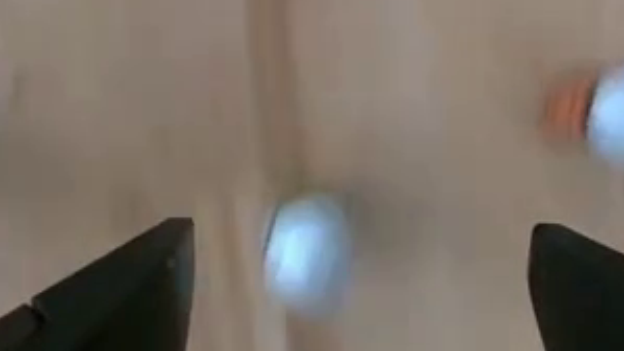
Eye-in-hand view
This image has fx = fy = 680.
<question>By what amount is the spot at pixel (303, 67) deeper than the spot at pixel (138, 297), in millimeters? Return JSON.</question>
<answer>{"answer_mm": 85}</answer>
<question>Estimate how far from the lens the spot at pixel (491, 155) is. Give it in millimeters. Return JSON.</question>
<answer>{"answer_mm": 172}</answer>
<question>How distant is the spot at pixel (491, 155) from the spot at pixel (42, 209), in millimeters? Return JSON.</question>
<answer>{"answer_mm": 112}</answer>
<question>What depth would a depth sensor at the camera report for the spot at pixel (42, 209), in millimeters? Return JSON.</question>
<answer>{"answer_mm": 164}</answer>
